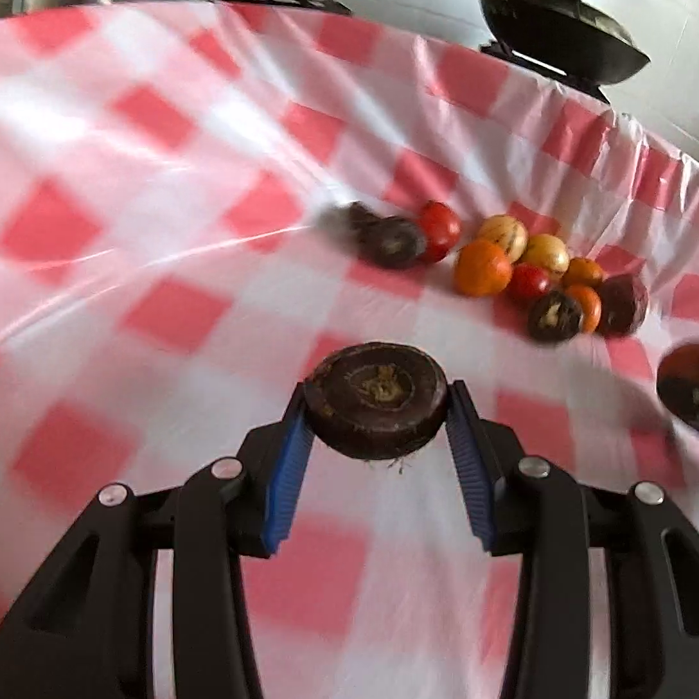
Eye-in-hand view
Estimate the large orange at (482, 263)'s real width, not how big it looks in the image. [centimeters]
4.3 centimeters.
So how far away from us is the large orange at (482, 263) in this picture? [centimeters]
27.5 centimeters.
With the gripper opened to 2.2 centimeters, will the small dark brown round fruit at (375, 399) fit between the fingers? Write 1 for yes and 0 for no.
0
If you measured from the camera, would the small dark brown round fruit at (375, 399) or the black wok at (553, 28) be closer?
The small dark brown round fruit.
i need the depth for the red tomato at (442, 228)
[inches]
12.4 inches.
